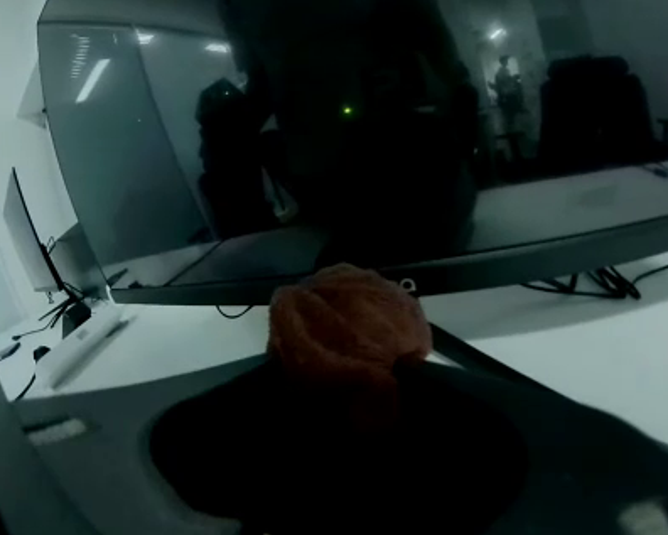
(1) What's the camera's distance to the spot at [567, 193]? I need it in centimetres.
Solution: 7.4 centimetres
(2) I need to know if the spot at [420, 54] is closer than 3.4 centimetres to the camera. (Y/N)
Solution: N
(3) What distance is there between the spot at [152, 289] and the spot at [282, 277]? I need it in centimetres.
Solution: 14.7 centimetres
